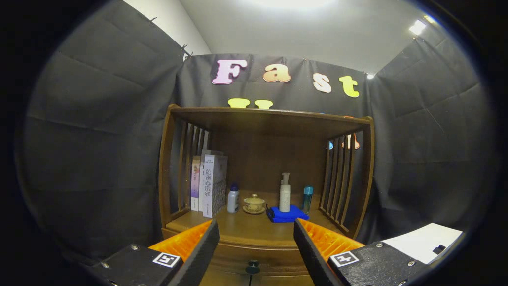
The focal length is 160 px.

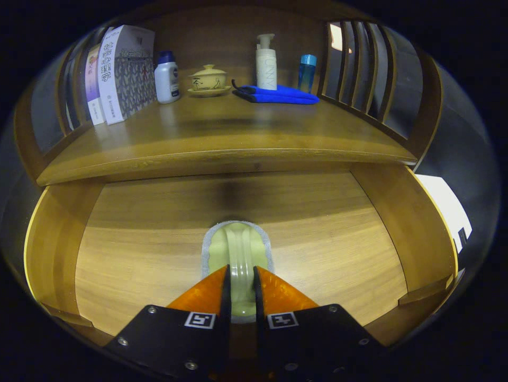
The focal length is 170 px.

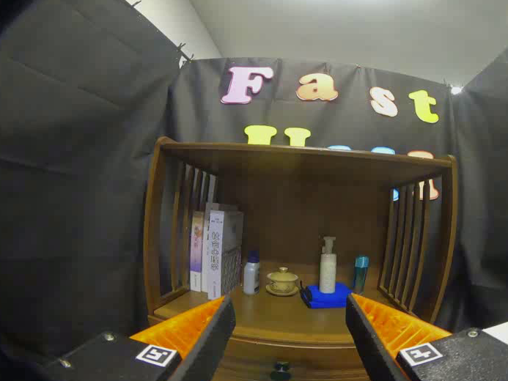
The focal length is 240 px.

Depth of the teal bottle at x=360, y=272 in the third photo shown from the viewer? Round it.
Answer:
54 cm.
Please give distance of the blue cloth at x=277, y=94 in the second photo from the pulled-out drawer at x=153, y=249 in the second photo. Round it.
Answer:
33 cm.
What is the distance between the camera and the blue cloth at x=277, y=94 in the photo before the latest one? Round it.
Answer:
26 cm.
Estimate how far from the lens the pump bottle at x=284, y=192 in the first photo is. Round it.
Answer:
59 cm.
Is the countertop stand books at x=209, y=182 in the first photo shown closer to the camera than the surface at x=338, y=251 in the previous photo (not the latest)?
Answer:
No.
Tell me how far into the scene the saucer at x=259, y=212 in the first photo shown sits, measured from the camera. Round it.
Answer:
56 cm.
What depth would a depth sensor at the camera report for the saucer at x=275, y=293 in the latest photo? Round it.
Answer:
57 cm.
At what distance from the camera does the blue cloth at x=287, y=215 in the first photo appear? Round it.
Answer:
52 cm.
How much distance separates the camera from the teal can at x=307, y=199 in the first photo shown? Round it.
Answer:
56 cm.
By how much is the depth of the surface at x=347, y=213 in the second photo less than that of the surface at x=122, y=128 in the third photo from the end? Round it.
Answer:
50 cm.
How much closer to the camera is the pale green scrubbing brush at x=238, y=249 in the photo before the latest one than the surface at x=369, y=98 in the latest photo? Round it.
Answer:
111 cm.
